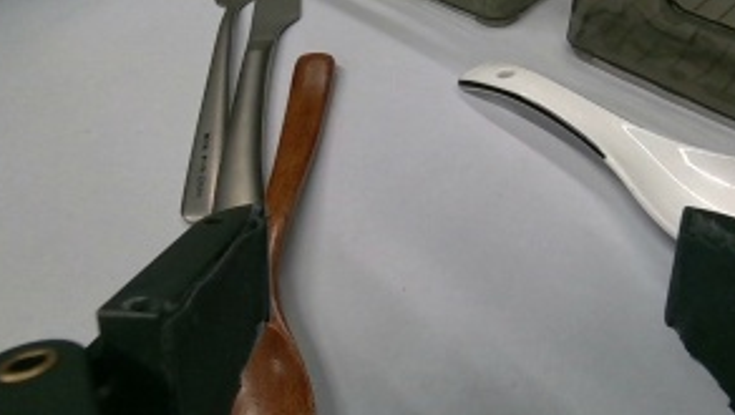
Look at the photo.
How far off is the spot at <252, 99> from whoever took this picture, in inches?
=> 8.2 in
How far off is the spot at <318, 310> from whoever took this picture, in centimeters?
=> 15.3 cm
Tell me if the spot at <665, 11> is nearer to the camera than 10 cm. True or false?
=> false
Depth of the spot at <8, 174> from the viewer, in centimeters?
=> 21.0 cm
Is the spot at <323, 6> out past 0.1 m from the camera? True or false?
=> true
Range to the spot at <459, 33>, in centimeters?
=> 22.2 cm
